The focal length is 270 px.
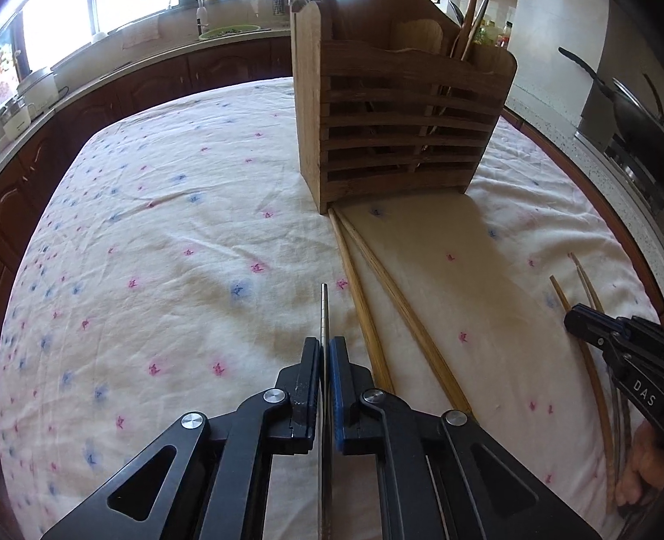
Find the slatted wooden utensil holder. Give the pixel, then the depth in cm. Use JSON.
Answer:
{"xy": [399, 122], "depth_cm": 14.0}

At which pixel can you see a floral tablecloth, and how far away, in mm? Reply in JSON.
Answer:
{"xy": [161, 235], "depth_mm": 161}

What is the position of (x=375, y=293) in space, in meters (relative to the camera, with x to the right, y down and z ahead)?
(0.025, 0.013, 0.148)

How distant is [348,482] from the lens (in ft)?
0.297

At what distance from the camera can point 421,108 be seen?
0.134m

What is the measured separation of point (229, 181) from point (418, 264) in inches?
6.15

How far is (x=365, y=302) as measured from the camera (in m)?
0.141

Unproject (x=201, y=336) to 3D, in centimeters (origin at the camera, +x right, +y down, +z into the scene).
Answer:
(-6.8, 3.5, 12.5)

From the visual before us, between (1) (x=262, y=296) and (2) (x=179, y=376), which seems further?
(1) (x=262, y=296)

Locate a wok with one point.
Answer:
[638,118]

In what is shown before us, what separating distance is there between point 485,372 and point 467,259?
0.258ft

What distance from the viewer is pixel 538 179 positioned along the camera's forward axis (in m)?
0.259

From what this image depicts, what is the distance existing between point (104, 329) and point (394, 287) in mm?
179

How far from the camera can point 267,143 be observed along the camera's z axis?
0.236m

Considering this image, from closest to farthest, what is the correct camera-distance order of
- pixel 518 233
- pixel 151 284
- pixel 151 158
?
pixel 151 284 < pixel 518 233 < pixel 151 158

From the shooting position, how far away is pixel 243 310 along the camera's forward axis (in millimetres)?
135

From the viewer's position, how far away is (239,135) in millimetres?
245

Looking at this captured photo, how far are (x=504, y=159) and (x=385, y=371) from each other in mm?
313

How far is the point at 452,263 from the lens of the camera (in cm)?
16.6

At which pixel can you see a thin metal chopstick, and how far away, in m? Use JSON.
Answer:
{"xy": [324, 309], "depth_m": 0.138}
